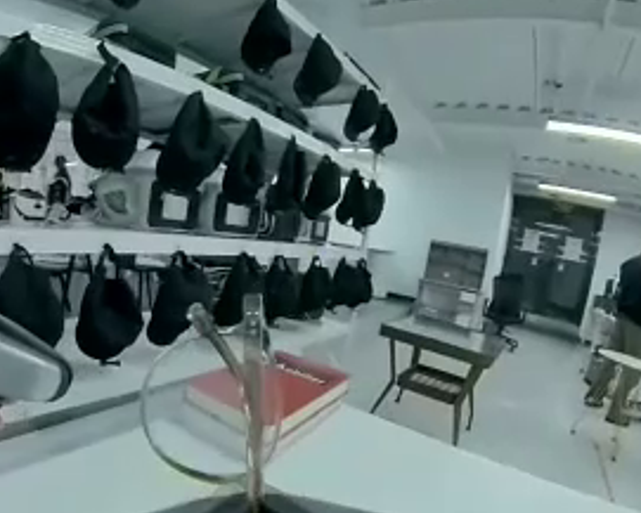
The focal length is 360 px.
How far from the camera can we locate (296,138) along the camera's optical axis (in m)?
1.25

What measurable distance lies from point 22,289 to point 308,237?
4.538ft

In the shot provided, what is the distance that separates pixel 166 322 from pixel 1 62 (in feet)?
2.17

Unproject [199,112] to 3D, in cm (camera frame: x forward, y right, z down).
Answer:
(83.0, -28.6, -36.2)

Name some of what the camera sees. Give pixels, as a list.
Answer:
- glasses [206, 395]

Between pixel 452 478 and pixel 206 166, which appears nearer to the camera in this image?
pixel 452 478

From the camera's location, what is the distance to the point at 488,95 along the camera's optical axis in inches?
144.30

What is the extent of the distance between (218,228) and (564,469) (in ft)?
7.71

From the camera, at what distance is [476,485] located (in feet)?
1.49

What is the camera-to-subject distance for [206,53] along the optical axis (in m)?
1.41

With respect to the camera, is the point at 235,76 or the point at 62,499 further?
the point at 235,76

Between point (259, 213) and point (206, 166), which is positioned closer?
point (206, 166)

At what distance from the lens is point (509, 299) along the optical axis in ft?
15.56

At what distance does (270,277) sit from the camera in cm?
120.4

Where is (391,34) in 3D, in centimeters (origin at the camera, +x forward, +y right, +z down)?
(285.8, 62.7, -187.3)

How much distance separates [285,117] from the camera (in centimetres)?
148.2

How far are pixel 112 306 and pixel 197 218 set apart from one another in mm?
513

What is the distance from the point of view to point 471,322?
4.71 meters
